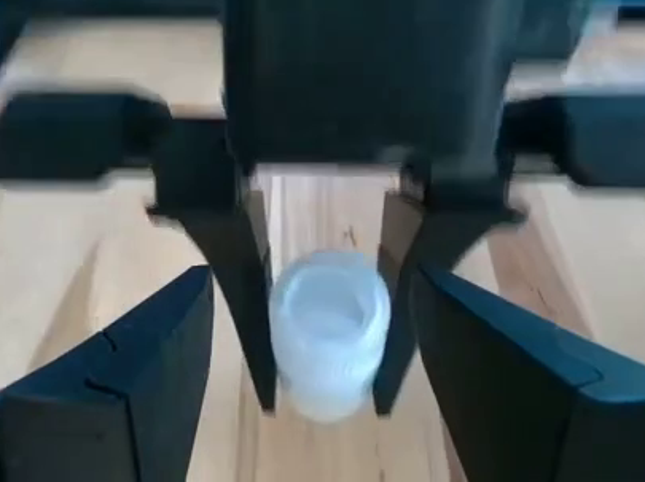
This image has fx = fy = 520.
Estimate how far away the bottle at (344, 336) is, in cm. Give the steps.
Actual size ≈ 3.1 cm
Endpoints: (271, 336), (386, 336)
Size in pixels = 386 - 271 = 115 px
Depth = focal length * actual size / size in pixels = 520 * 3.1 / 115 = 14.0 cm
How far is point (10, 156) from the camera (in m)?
0.125
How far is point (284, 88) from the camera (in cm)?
8.8
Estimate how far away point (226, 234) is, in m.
0.134
